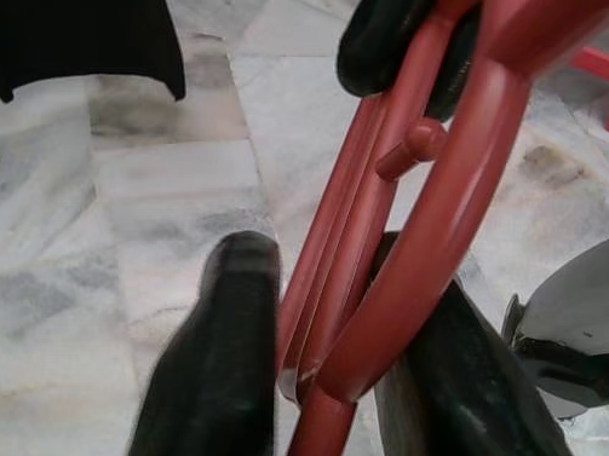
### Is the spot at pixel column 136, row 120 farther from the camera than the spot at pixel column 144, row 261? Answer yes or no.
yes

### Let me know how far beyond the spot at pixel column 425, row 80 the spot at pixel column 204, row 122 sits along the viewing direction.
87.7 cm

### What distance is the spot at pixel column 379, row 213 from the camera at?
8.7 cm

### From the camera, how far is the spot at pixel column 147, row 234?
86.8 cm

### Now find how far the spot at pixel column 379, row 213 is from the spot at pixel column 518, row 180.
93.2 cm

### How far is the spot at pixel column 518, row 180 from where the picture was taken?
93.1 cm

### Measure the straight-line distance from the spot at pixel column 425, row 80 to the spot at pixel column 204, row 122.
92.5 cm

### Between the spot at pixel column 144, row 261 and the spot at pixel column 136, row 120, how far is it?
31.8 cm

